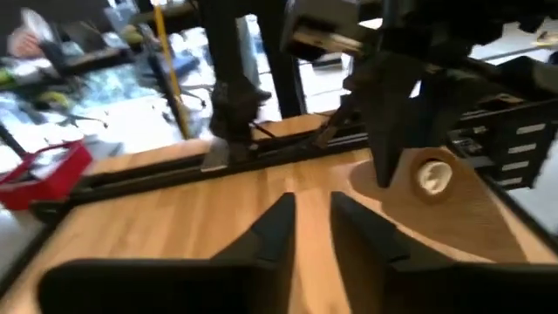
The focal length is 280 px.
| the spot at pixel (154, 178) depth from viewpoint | 23 inches |
| Euclidean the spot at pixel (164, 152)–the spot at pixel (154, 178) | 4 inches |
| which farther the spot at pixel (212, 218) or the spot at pixel (357, 250) | the spot at pixel (212, 218) |
| more distant: the spot at pixel (377, 134) or the spot at pixel (176, 210) | the spot at pixel (176, 210) |
| the spot at pixel (205, 169) z distance from camera | 22 inches |
| camera depth of the spot at pixel (164, 152) | 27 inches |
| estimated 3D distance, the spot at pixel (377, 134) to the spot at pixel (205, 169) | 17 inches |
